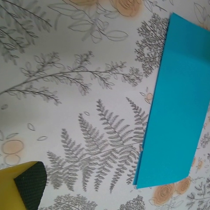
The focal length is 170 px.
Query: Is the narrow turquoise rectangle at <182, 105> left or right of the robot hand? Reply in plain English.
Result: To center on the narrow turquoise rectangle at <182, 105>, the arm must translate right.
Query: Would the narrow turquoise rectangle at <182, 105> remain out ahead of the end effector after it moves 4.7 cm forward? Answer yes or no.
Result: Yes.
